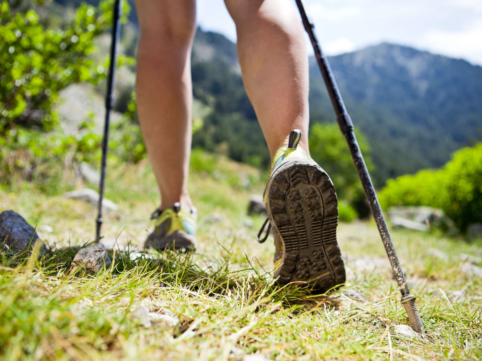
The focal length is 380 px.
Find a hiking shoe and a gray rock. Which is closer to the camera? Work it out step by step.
Hiking shoe: at (303, 220), depth ≈ 61.4 cm
Gray rock: at (421, 218), depth ≈ 339.8 cm
Comparison: 61.4 < 339.8
Closer to the camera: hiking shoe
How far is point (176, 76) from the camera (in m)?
0.82
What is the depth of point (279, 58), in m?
0.67
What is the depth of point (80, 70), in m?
1.61
